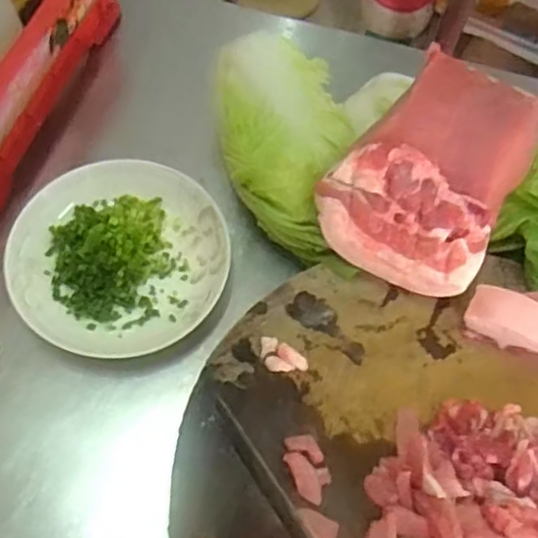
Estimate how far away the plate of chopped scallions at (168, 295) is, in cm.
56.7
